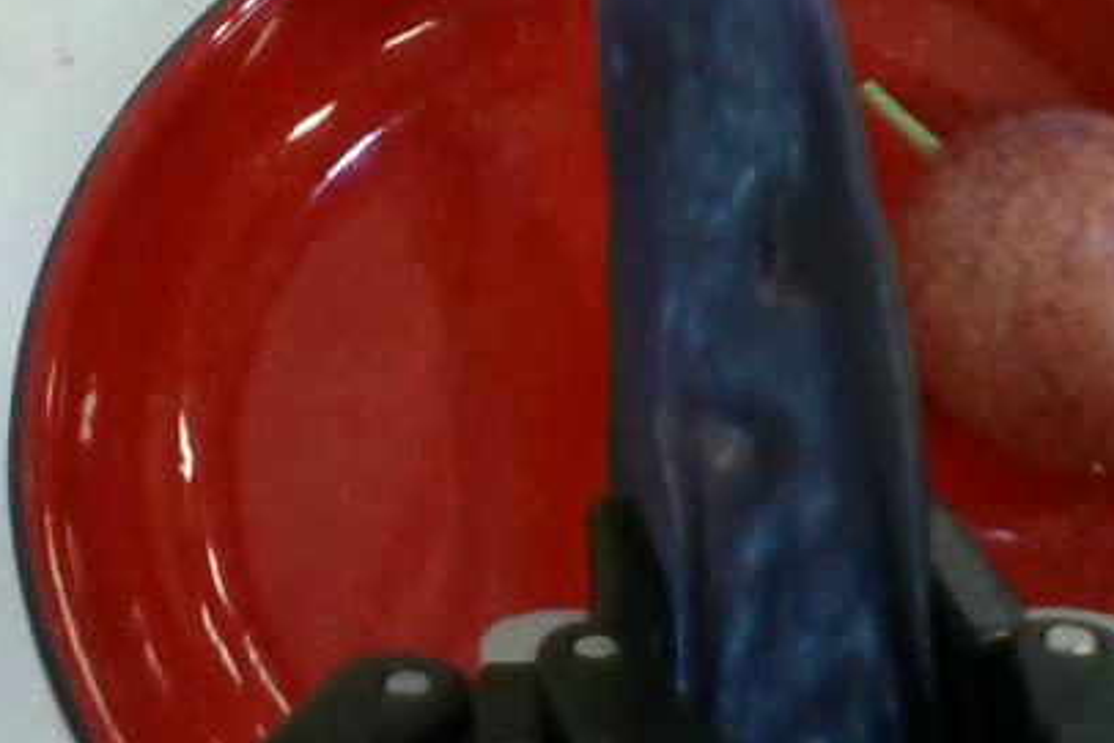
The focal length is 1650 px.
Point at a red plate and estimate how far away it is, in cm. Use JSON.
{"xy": [308, 420], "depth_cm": 34.4}
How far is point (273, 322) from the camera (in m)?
0.35
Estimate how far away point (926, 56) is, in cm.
35.0
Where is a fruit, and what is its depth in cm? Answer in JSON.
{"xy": [1074, 289], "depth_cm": 27.3}
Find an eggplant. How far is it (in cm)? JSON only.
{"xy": [744, 338], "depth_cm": 16.6}
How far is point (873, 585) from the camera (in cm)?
15.8
